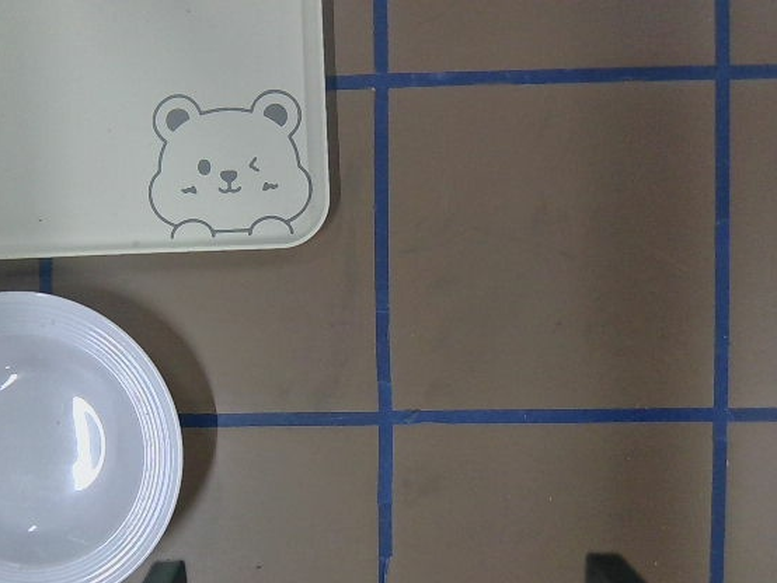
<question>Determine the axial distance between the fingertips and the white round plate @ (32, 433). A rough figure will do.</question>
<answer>0.31 metres</answer>
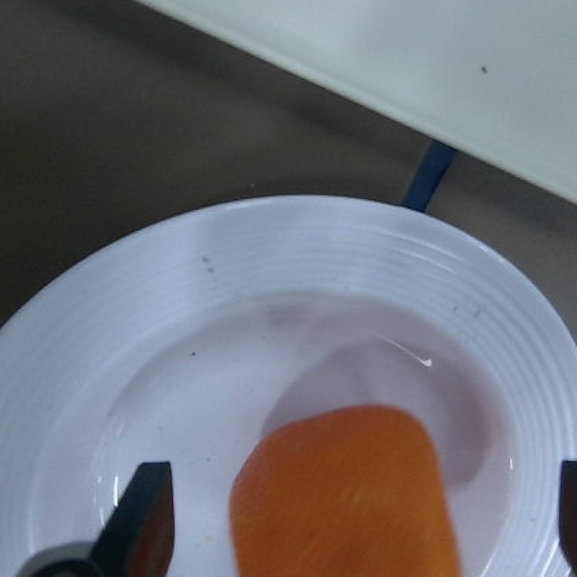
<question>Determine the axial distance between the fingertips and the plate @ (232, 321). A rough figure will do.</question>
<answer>0.04 metres</answer>
